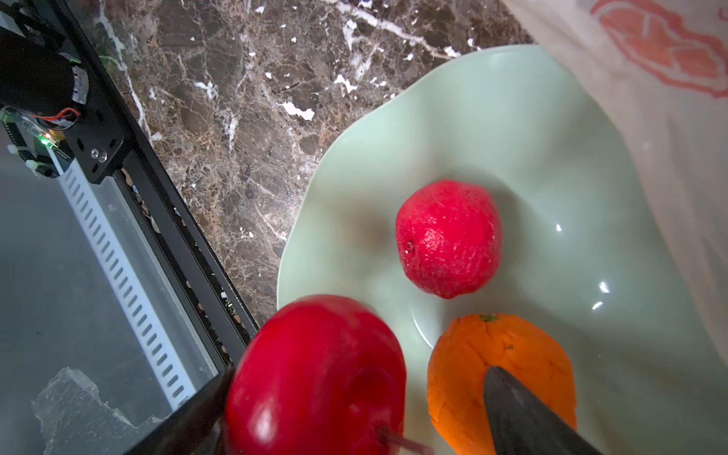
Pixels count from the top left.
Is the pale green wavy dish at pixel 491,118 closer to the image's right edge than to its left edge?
yes
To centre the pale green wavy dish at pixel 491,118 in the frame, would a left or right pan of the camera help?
right
